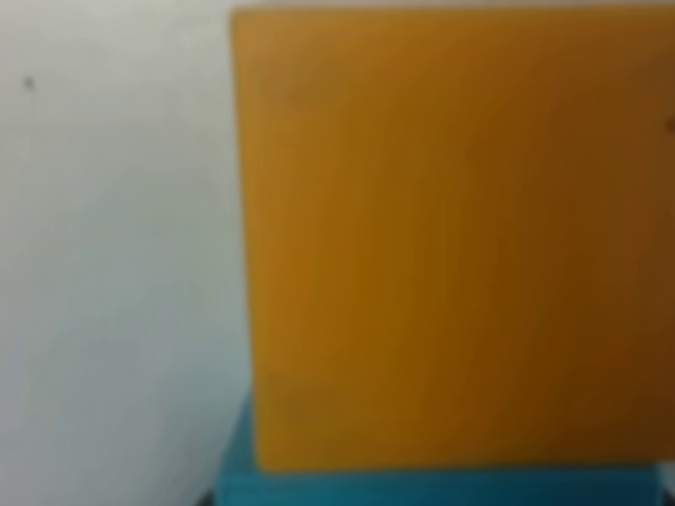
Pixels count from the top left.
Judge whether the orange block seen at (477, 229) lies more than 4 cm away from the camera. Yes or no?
Yes
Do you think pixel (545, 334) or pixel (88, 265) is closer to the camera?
Closer: pixel (545, 334)
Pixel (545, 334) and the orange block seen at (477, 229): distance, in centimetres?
Roughly 1.2 cm.
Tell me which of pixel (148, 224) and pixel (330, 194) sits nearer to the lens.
The closer one is pixel (330, 194).
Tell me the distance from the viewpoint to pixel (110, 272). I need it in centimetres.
11.4 cm.
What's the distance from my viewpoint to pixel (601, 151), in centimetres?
The camera is 8.6 cm from pixel (601, 151).
